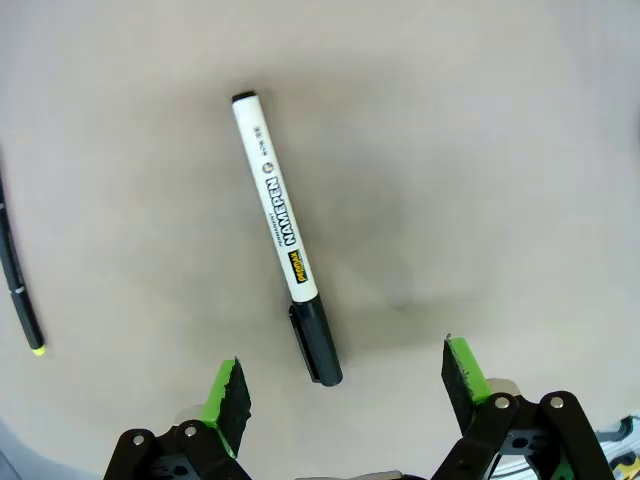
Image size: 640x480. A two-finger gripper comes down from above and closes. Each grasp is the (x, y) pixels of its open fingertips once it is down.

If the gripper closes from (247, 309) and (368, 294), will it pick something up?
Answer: Yes

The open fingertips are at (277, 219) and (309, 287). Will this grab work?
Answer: No

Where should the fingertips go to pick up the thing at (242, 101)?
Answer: [[256, 262], [332, 246]]

